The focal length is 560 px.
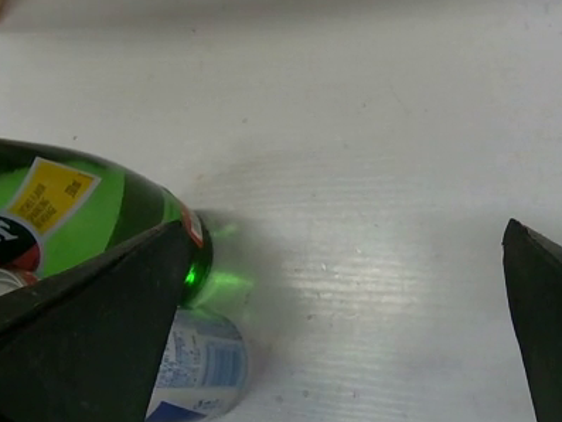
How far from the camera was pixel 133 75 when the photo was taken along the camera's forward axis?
379 mm

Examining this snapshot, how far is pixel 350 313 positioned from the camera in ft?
0.90

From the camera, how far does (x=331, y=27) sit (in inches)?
12.80

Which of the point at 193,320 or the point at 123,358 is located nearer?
the point at 123,358

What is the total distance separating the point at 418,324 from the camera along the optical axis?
0.26m

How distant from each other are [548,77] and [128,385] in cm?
24.0

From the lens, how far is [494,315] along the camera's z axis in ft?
0.80

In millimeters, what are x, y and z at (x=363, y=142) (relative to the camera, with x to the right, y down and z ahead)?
(44, -37, 296)

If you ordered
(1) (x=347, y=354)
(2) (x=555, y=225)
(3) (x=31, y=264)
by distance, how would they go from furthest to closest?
(1) (x=347, y=354) → (2) (x=555, y=225) → (3) (x=31, y=264)

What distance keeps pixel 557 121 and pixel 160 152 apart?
228 millimetres

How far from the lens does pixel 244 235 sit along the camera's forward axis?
0.31m

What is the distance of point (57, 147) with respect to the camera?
237 mm

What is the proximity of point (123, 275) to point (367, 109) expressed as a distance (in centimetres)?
20.8

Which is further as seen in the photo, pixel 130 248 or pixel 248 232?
pixel 248 232

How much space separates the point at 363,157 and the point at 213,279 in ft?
0.34

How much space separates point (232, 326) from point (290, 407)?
48 millimetres

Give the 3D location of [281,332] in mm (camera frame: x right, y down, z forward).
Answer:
(1, 60, 285)

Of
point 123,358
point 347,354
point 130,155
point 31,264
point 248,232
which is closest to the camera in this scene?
point 123,358

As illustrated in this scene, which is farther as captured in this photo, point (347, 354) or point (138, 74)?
point (138, 74)

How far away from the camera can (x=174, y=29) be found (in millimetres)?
377

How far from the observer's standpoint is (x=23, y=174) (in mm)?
212

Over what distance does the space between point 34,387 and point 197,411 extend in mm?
175

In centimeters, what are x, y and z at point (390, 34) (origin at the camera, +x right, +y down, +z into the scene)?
(6.2, -10.1, 30.8)
